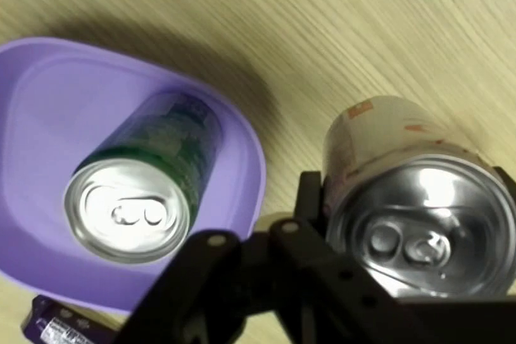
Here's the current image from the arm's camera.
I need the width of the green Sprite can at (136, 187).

Side to side, the width of the green Sprite can at (136, 187) is about 49 millimetres.

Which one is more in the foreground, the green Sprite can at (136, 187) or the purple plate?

Looking at the green Sprite can at (136, 187) and the purple plate, what sits nearer the lens is the green Sprite can.

